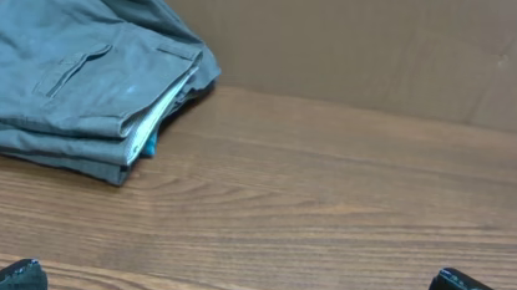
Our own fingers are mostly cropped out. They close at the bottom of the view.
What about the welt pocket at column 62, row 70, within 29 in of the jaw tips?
yes
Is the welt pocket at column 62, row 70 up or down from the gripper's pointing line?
down
